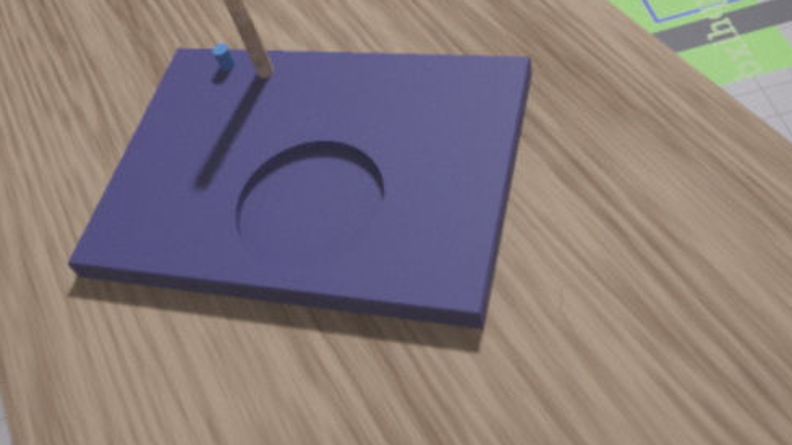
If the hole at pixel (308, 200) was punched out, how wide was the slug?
~48 mm
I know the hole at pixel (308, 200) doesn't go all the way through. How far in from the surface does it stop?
~4 mm
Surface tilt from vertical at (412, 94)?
~90°
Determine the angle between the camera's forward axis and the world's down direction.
~36°
